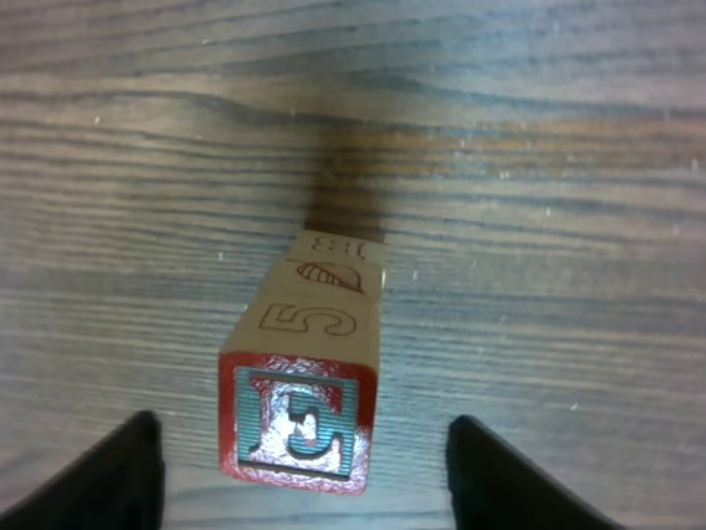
estimated depth of pixel (640, 39)	0.147 m
lens-to-pixel (625, 371) distance	0.180 m
true distance pixel (6, 404) to pixel (625, 371)	0.258 m
pixel (6, 404) or pixel (690, 55) farther away	pixel (6, 404)
sensor-to-pixel (125, 94) distance	0.159 m
pixel (619, 130) camera distance	0.155 m
